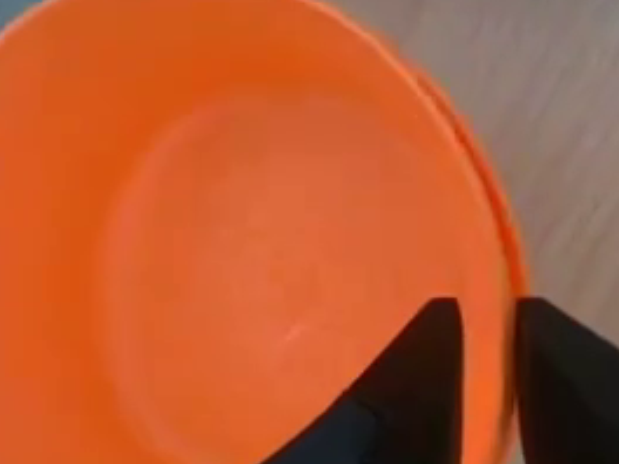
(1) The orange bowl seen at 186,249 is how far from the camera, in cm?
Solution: Roughly 15.5 centimetres.
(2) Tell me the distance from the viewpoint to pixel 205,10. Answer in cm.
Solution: 12.1 centimetres.
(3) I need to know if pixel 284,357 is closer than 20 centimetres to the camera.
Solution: yep
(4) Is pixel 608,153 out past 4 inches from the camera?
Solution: yep
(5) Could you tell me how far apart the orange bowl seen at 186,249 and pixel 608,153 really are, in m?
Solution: The distance is about 0.089 metres.
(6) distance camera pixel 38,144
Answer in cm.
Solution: 14.1 centimetres from the camera.
